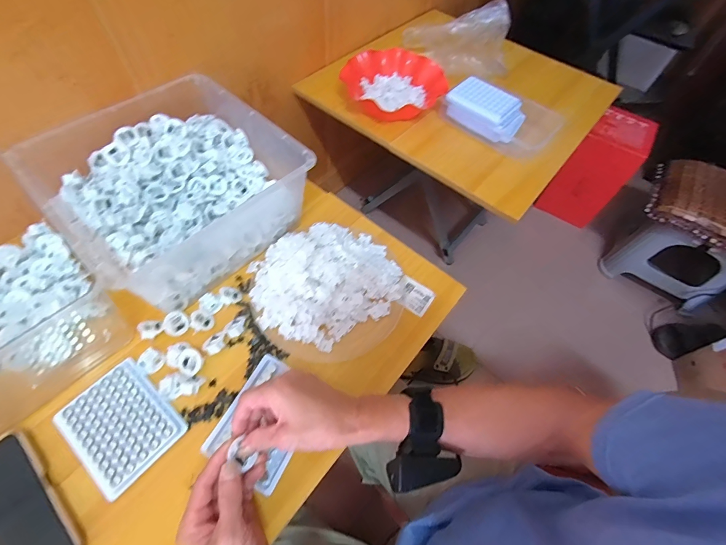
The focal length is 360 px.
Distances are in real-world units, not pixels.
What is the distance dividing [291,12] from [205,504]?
0.783 meters

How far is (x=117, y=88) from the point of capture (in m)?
0.527

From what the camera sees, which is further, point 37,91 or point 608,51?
point 608,51

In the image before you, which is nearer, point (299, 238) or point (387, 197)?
point (299, 238)

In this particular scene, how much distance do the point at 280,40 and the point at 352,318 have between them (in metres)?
0.574

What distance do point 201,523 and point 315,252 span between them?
332mm

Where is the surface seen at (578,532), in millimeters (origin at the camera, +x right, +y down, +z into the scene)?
(165, 199, 289)

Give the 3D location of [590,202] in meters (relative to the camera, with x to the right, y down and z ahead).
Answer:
(0.710, -0.221, 1.116)

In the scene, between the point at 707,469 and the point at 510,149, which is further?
the point at 510,149

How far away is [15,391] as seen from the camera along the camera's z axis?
434 mm

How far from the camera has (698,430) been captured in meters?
0.264

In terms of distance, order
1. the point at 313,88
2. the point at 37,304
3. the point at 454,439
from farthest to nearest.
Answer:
1. the point at 313,88
2. the point at 37,304
3. the point at 454,439

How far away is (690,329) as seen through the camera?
0.917 meters

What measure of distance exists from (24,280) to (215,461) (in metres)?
0.370

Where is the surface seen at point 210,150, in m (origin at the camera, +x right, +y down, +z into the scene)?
(-0.242, -0.195, 0.564)

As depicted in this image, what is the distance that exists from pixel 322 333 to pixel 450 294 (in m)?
0.205

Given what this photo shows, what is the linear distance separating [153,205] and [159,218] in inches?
0.95

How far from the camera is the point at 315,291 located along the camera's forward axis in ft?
1.694

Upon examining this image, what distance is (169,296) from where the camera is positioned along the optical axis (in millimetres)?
474

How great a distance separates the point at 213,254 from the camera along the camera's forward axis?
52.6 centimetres

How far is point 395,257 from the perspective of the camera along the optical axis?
584 mm

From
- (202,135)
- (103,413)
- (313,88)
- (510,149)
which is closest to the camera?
(103,413)

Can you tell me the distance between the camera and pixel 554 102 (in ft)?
3.112
